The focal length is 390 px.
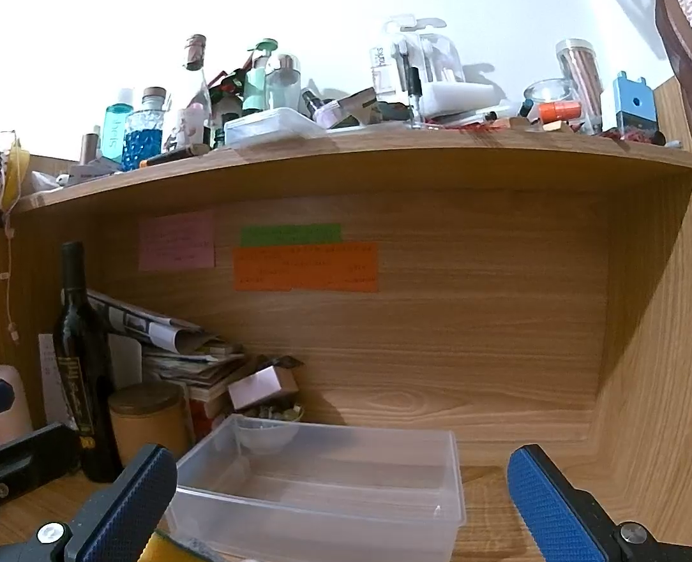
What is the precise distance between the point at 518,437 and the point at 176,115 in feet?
1.903

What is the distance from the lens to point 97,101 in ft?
1.977

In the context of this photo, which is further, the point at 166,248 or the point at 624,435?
the point at 166,248

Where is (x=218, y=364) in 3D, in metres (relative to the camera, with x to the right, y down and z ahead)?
(-0.163, 0.103, 0.472)

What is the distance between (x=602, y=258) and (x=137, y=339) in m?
0.610

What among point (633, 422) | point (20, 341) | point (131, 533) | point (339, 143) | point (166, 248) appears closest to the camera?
point (131, 533)

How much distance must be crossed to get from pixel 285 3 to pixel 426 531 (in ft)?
2.365

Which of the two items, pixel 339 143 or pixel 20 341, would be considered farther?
pixel 20 341

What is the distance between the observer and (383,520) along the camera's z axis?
0.243 meters

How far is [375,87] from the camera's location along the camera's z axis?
45.4 centimetres

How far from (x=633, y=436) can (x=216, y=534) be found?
0.442m

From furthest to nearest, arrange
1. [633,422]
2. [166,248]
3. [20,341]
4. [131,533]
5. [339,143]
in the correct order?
[166,248]
[20,341]
[633,422]
[339,143]
[131,533]

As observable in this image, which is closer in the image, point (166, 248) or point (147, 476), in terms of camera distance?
point (147, 476)

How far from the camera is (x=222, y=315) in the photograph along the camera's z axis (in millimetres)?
559

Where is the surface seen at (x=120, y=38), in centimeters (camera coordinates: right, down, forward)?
(-44.7, -51.7, 59.2)

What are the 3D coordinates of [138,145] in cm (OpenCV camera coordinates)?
(-22.2, -15.5, 36.8)

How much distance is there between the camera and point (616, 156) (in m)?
0.247

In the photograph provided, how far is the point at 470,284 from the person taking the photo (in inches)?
19.10

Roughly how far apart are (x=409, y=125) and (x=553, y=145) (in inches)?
4.38

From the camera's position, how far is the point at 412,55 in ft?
1.423

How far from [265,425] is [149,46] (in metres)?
0.693

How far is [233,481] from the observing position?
0.386 meters

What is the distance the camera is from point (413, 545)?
0.242 m
